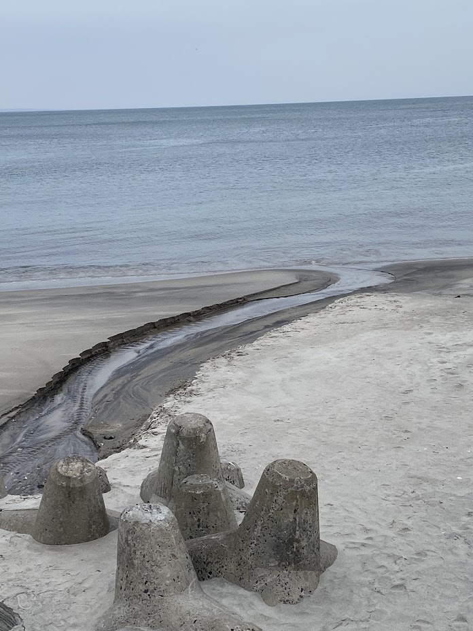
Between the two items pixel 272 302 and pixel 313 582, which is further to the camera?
pixel 272 302

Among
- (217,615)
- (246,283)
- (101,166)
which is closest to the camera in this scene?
(217,615)

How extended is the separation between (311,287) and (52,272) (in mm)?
5928

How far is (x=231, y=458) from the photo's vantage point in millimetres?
6102

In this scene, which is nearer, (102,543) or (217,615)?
(217,615)

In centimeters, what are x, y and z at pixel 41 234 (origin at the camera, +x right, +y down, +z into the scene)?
(-567, -235, 1961)

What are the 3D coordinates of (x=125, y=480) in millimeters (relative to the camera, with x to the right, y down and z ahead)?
(-947, 1405, 5742)

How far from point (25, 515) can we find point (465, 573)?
314 cm

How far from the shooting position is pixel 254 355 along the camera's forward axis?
8.92 m

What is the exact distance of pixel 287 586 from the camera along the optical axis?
4.16 meters

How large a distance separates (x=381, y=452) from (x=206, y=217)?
1702 cm

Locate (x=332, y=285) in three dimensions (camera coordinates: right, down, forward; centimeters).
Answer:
(193, -61, 1350)

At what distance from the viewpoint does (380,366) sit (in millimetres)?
8289

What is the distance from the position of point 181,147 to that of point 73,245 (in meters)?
38.7

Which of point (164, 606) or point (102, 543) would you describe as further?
point (102, 543)

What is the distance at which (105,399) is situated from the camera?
805 cm

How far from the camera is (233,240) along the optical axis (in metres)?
18.6

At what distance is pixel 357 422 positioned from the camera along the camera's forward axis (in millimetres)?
6809

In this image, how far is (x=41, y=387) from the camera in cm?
813

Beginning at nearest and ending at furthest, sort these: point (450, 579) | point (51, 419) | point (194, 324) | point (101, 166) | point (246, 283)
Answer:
1. point (450, 579)
2. point (51, 419)
3. point (194, 324)
4. point (246, 283)
5. point (101, 166)

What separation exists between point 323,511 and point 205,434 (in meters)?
1.10

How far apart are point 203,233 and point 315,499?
52.5 feet

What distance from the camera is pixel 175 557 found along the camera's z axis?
3906 millimetres
